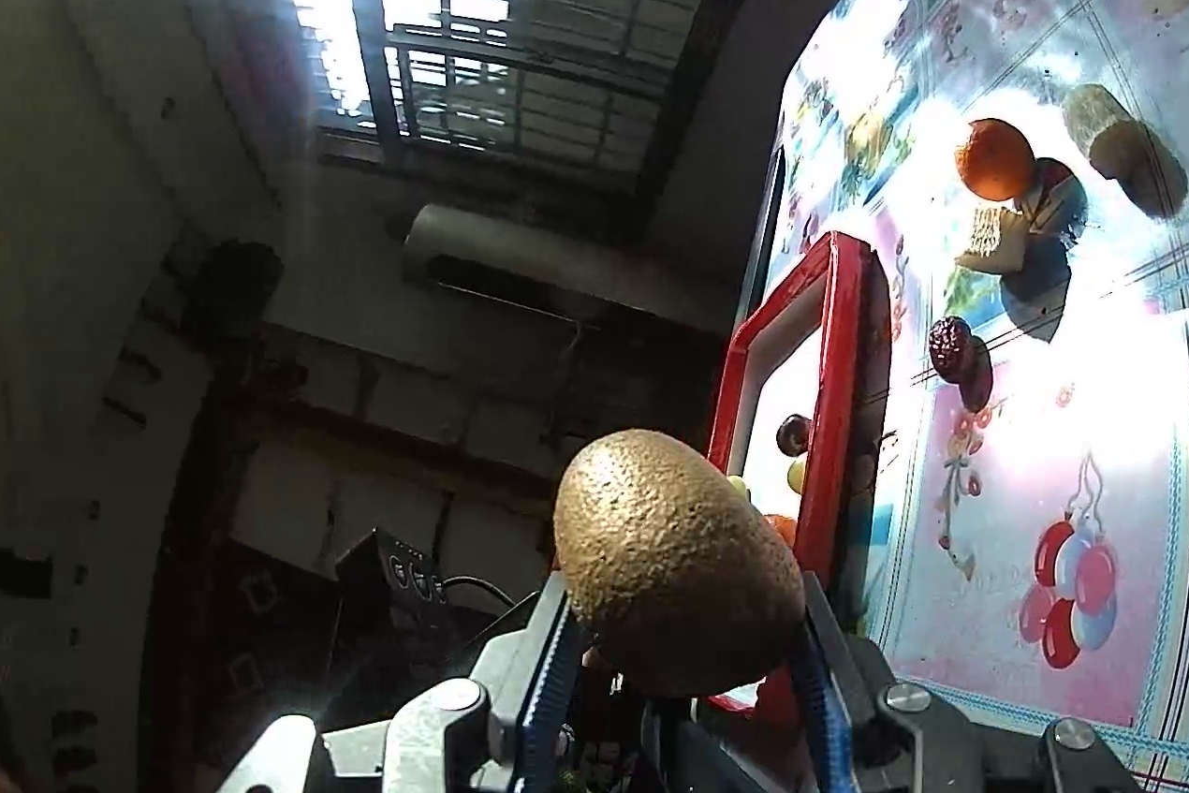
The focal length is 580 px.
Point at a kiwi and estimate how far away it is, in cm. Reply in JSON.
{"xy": [687, 594], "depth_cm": 9.3}
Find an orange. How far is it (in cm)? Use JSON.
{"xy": [994, 162], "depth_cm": 18.7}
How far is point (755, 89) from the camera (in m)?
1.413
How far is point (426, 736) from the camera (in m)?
0.065
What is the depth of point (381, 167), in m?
2.005
